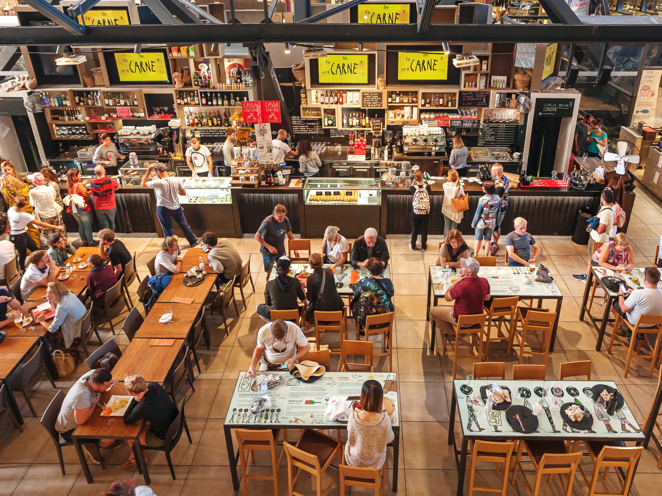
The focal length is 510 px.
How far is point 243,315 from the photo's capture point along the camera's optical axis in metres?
7.65

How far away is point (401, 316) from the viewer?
24.7 ft

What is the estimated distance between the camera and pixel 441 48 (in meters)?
10.6

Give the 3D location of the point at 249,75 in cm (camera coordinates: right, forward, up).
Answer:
(-171, 1083, 364)

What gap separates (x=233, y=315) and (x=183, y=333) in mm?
1677

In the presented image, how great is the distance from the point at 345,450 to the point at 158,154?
29.6 ft

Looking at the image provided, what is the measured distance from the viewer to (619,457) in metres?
4.21

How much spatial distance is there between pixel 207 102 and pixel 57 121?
3555mm

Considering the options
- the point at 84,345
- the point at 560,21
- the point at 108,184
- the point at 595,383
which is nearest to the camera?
the point at 560,21

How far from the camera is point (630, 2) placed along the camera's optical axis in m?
14.5

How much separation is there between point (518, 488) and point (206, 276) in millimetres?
4541

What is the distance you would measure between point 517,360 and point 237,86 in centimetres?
777

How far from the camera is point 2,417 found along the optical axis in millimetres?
5300

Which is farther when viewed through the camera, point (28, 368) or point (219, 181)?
point (219, 181)

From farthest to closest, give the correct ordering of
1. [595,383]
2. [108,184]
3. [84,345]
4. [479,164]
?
[479,164]
[108,184]
[84,345]
[595,383]

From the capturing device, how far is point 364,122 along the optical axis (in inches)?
443

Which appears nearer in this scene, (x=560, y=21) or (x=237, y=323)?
(x=560, y=21)

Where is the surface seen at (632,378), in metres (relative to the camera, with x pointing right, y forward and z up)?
(3.70, 6.29, -1.61)

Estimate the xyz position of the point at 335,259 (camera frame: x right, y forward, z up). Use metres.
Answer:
(0.06, 7.12, -0.15)

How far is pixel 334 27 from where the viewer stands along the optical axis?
425 cm

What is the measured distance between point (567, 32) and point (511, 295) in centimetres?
336

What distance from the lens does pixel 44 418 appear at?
15.9 feet

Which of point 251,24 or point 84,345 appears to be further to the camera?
point 84,345
